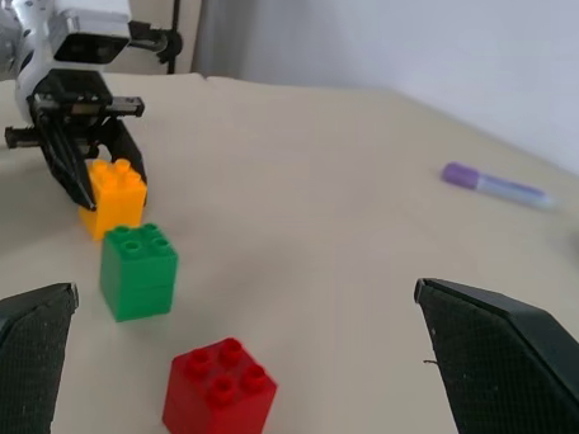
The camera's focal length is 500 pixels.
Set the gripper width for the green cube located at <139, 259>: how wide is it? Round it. About 4 centimeters, judging by the image.
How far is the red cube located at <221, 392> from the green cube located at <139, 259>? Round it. Best guess: 10 centimeters.
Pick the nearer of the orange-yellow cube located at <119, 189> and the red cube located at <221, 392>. It's the red cube.
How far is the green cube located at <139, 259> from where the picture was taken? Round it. Close to 26 centimeters.
